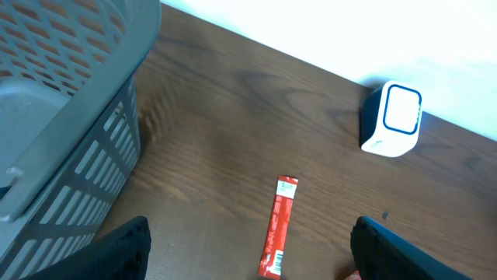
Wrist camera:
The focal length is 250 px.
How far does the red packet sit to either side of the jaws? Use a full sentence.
The off-center distance of the red packet from the gripper centerline is 3.4 centimetres to the right.

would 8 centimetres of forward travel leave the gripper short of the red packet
Yep

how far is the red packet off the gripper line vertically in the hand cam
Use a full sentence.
In the gripper frame, the vertical correction needed to align with the red packet is 26.0 centimetres down.

